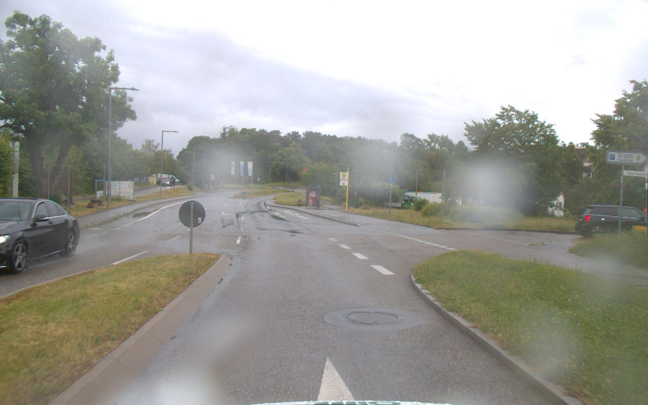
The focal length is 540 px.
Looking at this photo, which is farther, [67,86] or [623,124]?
[67,86]

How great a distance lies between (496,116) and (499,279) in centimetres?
3396

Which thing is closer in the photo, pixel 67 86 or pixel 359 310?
pixel 359 310

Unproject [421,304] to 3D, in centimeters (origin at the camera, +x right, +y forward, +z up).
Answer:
(135, 804, -148)

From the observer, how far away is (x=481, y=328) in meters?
6.20

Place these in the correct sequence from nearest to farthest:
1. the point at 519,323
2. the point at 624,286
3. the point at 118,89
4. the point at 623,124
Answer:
the point at 519,323 → the point at 624,286 → the point at 623,124 → the point at 118,89

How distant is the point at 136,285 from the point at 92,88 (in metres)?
31.2

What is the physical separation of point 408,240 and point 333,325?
46.2 feet

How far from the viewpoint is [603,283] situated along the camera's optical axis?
26.6ft

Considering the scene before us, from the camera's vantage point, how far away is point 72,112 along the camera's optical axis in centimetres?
3750

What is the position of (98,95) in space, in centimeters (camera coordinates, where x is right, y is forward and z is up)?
(-1543, 3639, 660)

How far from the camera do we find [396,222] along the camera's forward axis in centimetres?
3246

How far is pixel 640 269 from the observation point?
11498mm

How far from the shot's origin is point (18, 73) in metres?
35.2

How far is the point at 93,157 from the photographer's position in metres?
67.4

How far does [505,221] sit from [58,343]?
2630 centimetres

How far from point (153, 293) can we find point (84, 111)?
34681 mm

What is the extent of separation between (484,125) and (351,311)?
3754cm

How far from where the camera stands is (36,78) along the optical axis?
110ft

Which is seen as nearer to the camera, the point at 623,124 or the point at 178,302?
the point at 178,302

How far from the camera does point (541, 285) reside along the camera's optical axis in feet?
26.6

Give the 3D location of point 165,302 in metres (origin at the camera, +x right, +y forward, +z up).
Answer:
(-2.20, 7.31, -1.32)

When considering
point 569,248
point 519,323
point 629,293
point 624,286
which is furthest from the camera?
point 569,248
